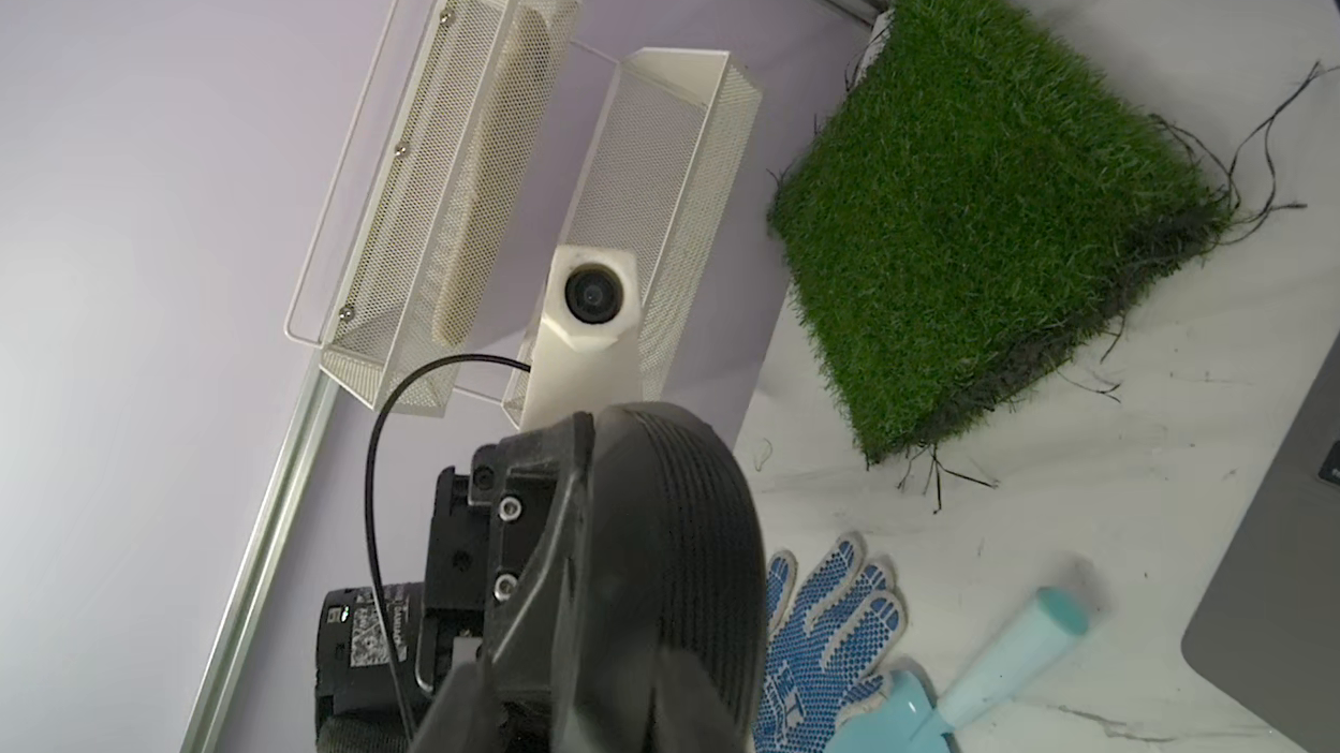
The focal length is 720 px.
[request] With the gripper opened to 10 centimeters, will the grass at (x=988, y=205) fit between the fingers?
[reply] no
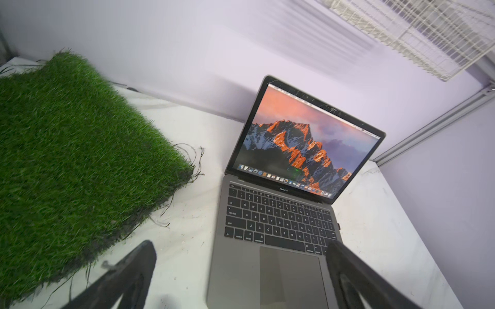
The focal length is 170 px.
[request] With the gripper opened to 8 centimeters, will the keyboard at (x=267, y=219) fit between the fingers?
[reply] no
